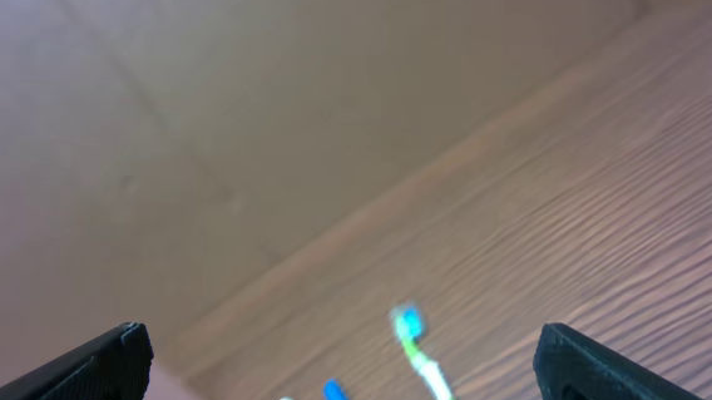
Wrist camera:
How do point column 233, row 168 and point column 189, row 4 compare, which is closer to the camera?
point column 189, row 4
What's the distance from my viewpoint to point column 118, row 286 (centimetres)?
62.4 cm
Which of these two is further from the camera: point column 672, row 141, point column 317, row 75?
point column 317, row 75
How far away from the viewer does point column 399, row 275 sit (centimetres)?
44.4 cm
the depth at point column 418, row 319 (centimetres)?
36.7 cm
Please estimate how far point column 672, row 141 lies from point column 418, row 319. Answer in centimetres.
28.0 cm
